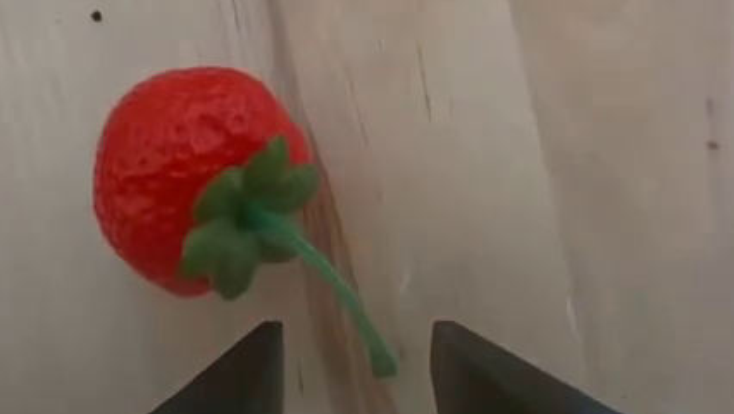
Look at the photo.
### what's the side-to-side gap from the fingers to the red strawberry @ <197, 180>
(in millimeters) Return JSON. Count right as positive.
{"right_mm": -29}

